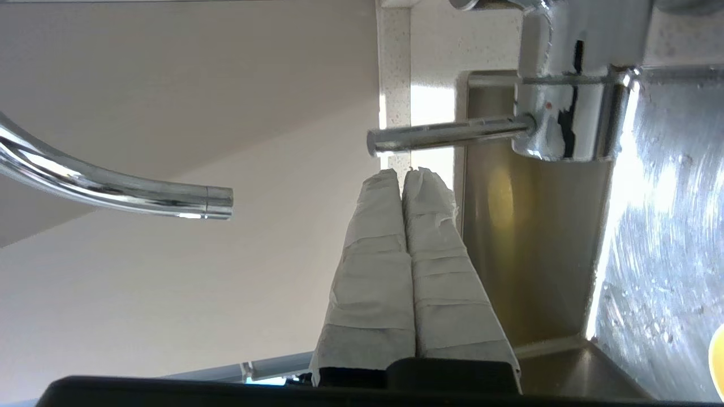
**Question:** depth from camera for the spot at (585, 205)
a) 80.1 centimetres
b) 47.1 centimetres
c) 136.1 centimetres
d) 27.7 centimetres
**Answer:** b) 47.1 centimetres

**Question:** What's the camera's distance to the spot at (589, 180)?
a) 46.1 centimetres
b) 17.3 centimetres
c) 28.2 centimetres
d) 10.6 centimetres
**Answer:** a) 46.1 centimetres

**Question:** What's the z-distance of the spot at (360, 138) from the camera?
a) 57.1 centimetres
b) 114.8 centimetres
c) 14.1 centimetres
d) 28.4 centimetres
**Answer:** a) 57.1 centimetres

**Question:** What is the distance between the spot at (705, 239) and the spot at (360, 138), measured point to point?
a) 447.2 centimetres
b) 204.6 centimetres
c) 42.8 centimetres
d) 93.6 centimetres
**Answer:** c) 42.8 centimetres

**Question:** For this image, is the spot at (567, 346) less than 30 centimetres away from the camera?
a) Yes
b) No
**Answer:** b) No

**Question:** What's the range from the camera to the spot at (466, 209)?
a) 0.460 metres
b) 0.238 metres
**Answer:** a) 0.460 metres

